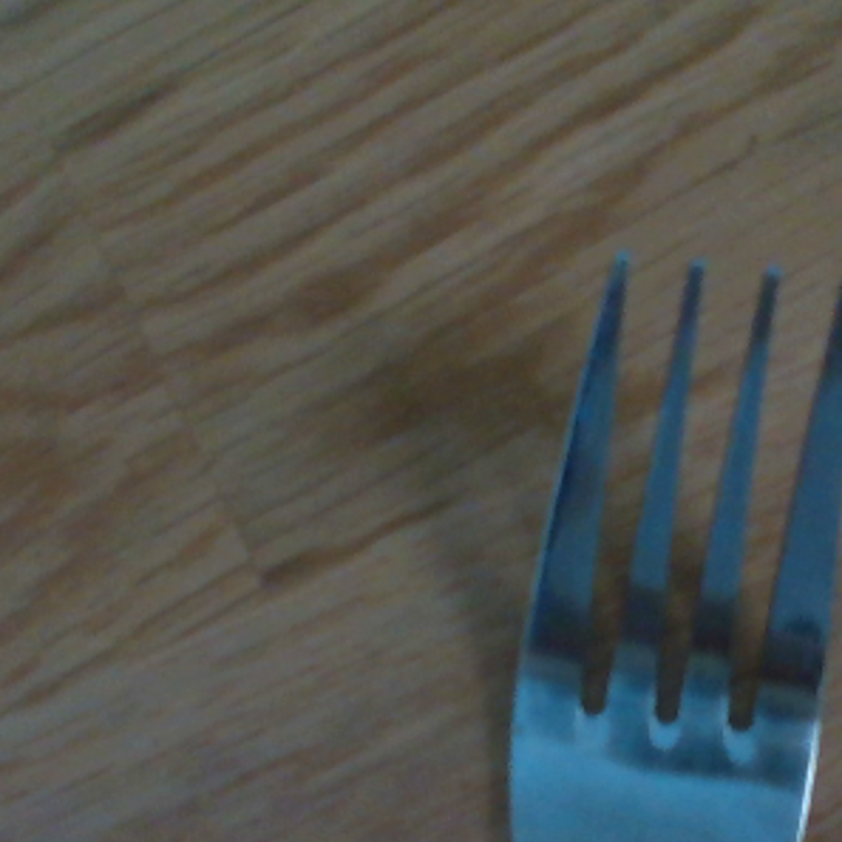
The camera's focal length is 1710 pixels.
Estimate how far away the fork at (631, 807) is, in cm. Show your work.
Real span ≈ 2.6 cm
Edge pixels: (510, 794), (803, 826)
Span in the image = √((803 - 510)² + (826 - 794)²) = 295 px
Depth = focal length × real span / span in the image = 1710 × 2.6 / 295 = 15.1 cm
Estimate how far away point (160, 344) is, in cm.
16.5
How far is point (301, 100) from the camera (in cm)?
16.9
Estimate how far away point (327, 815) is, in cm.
15.6
